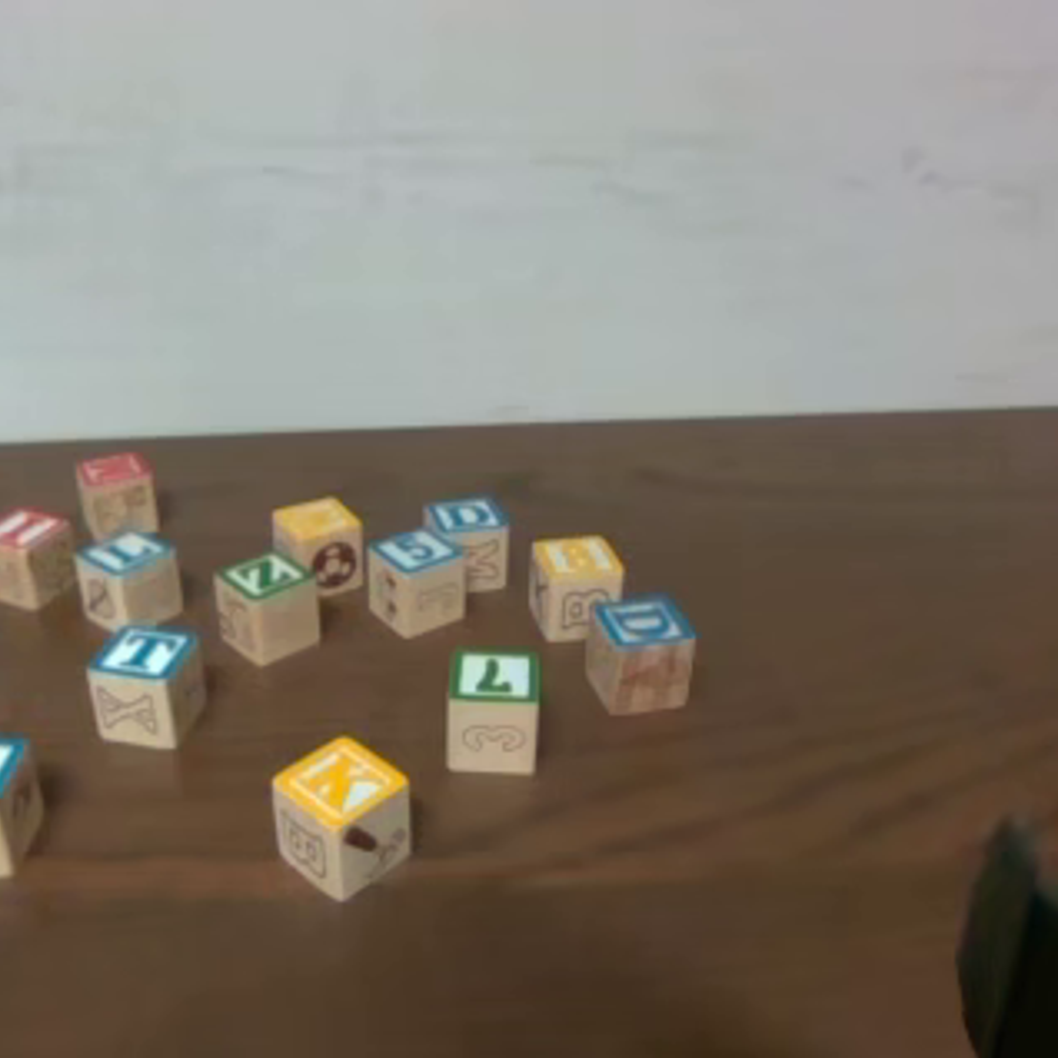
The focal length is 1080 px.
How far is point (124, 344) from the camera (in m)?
0.59
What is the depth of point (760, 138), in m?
0.56
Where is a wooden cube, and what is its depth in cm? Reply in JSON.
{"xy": [344, 843], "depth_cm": 30.4}
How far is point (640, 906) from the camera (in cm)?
31.1
